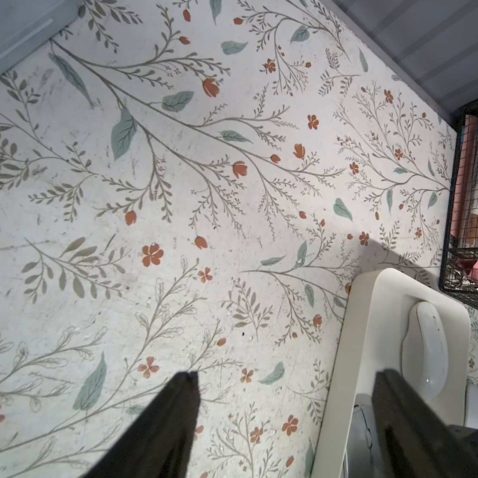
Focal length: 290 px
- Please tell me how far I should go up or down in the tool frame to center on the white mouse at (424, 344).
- Down 19.3 centimetres.
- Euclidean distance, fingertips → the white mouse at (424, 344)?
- 31.8 centimetres.
